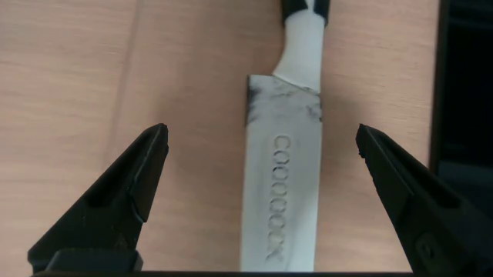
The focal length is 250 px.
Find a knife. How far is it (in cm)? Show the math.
Pixel: (285, 105)
Endpoints: (246, 133), (320, 137)
Size in pixels = √((320 - 246)² + (137 - 133)²) = 74 px
True size ≈ 4.5 cm
Distance from the camera = focal length · true size / size in pixels = 250 · 4.5 / 74 = 15.2 cm
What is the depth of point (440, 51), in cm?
16.9
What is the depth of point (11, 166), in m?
0.16
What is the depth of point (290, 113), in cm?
14.9
